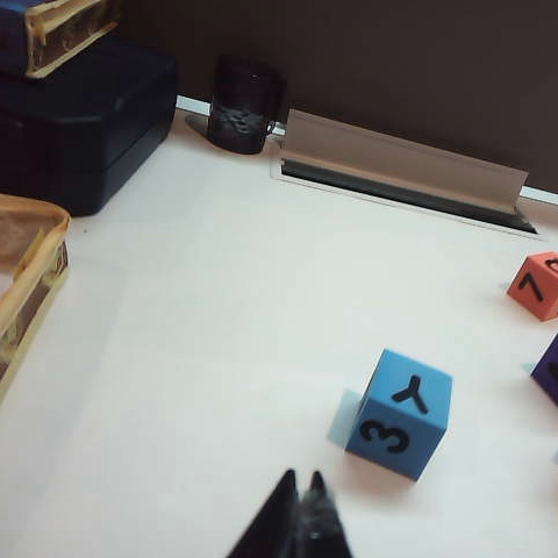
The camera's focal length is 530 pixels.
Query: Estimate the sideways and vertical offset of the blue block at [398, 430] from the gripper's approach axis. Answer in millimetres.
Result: right by 35 and down by 155
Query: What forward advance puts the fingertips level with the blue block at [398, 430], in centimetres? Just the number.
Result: 17
